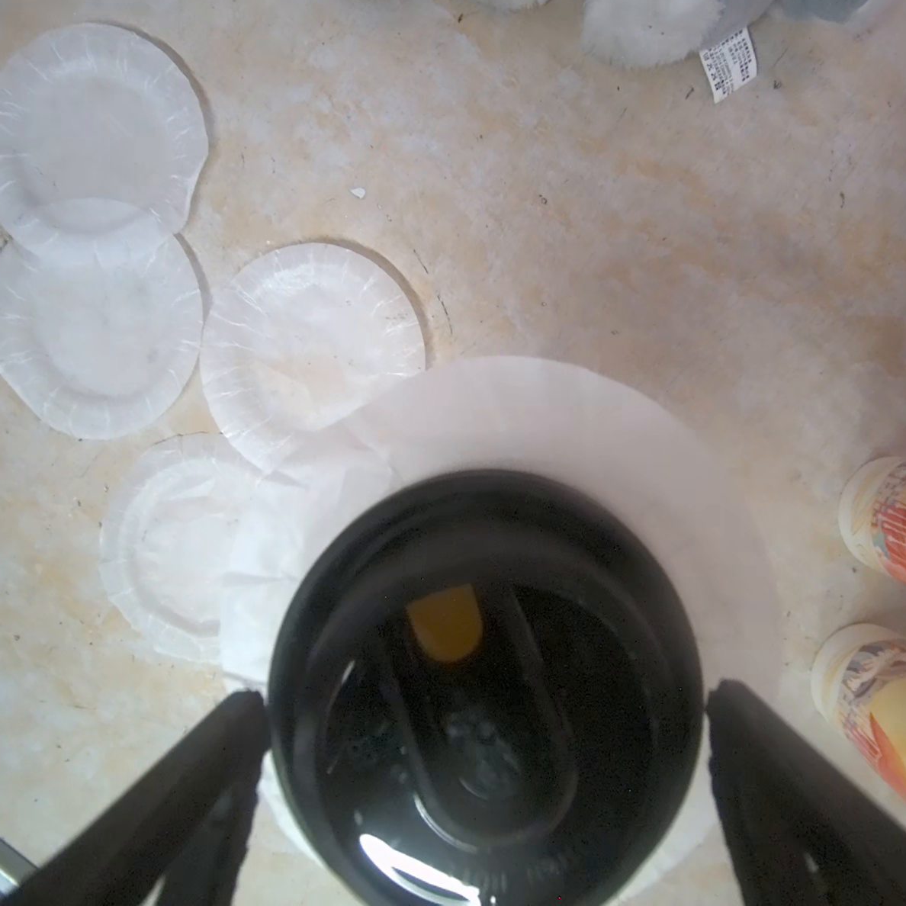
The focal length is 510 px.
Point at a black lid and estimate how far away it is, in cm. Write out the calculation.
Pixel: (488, 777)
Edges: (269, 688), (700, 688)
Apparent span = 700 - 269 = 431 px
Real span ≈ 7.9 cm
Depth = focal length × real span / apparent span = 510 × 7.9 / 431 = 9.3 cm
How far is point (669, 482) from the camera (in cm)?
10.7
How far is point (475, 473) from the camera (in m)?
0.097
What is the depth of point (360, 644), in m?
0.089
